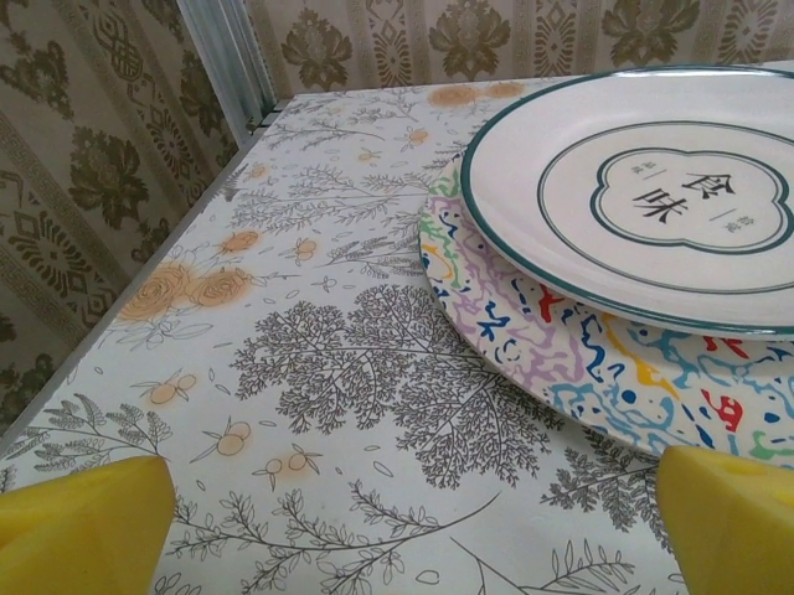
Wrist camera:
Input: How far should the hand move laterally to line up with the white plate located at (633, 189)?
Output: Right by 10.9 centimeters
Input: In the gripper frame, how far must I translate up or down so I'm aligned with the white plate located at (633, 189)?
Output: Up by 1.8 centimeters
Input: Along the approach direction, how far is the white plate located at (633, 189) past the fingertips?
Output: 16.1 centimeters
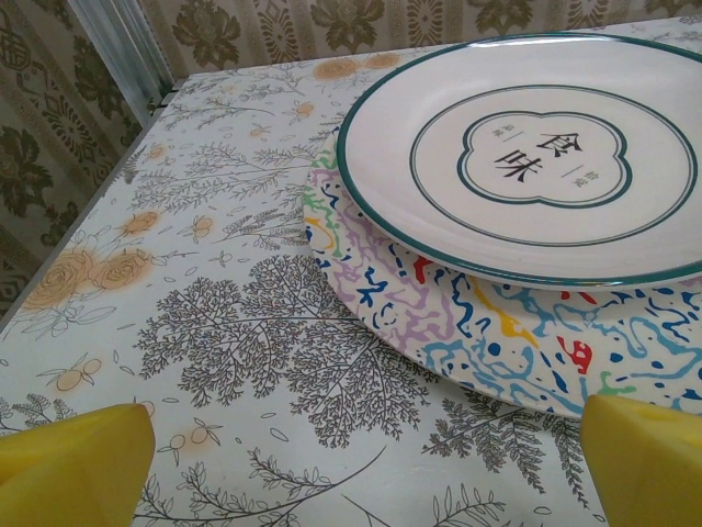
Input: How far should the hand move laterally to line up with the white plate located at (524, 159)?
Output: Right by 8.4 centimeters
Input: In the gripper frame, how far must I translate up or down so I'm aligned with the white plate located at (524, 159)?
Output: Up by 2.5 centimeters
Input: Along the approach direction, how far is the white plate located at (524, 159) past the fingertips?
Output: 15.0 centimeters
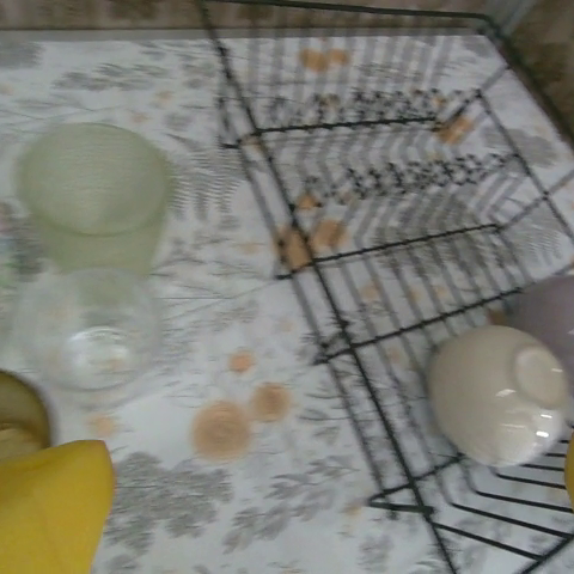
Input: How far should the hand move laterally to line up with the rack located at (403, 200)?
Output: Right by 7.9 centimeters
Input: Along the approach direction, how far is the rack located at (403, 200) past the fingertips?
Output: 42.3 centimeters
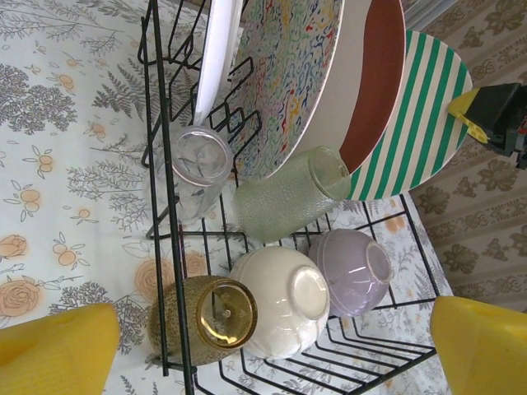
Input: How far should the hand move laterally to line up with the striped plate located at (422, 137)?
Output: Right by 19.1 centimeters
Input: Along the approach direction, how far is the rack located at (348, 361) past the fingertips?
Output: 21.3 centimeters
